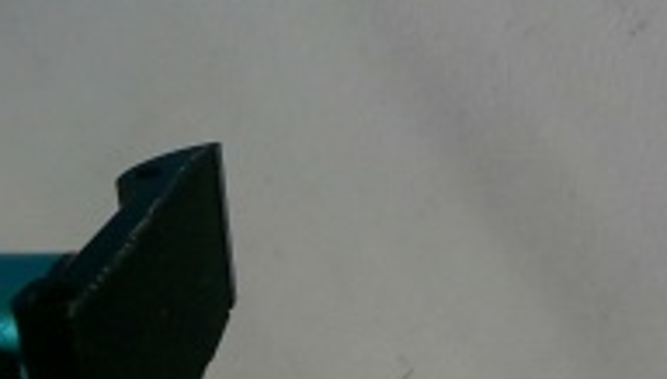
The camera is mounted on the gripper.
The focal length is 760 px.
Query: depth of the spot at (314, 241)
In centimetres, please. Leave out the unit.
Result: 24.1
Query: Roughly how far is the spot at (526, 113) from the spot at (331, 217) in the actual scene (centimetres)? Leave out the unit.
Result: 6.8
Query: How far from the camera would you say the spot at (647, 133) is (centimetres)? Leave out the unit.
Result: 22.2
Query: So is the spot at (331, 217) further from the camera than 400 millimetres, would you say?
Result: No
